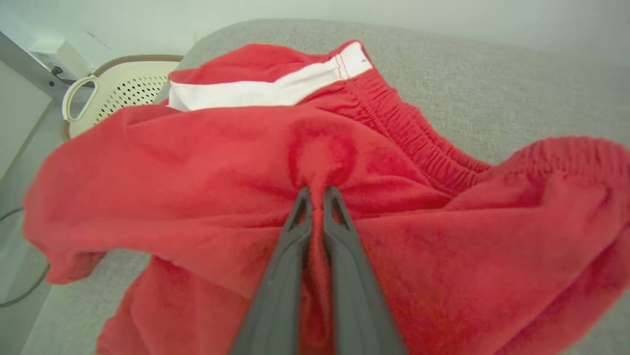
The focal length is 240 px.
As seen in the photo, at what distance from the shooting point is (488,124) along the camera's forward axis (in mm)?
145

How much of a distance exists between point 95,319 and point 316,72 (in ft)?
0.596

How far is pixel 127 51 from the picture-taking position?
1.342 ft

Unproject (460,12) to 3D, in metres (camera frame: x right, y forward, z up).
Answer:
(0.179, 0.277, 0.189)

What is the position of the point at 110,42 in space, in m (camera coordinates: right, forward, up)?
(-0.344, 0.397, 0.220)

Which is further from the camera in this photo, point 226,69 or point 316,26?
point 316,26

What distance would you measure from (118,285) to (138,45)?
434 millimetres

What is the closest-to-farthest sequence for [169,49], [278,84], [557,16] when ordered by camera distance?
[278,84], [557,16], [169,49]

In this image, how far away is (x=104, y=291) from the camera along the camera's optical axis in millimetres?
116

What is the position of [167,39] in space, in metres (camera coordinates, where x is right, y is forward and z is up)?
(-0.230, 0.377, 0.210)

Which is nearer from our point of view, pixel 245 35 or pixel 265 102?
pixel 265 102

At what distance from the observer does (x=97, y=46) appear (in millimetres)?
410

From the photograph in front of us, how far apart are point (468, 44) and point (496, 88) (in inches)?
2.30

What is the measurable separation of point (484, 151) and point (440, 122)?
0.098ft

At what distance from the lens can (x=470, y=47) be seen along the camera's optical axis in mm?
193

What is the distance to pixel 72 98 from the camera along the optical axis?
0.461 meters

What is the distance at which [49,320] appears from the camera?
0.357ft

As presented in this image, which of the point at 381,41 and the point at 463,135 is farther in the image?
the point at 381,41

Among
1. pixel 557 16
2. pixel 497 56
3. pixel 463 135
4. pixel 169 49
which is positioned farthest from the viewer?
pixel 169 49

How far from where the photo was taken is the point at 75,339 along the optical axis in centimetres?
10.4

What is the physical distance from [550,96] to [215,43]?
0.261 m

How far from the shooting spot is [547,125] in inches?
5.70

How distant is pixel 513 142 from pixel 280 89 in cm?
14.7
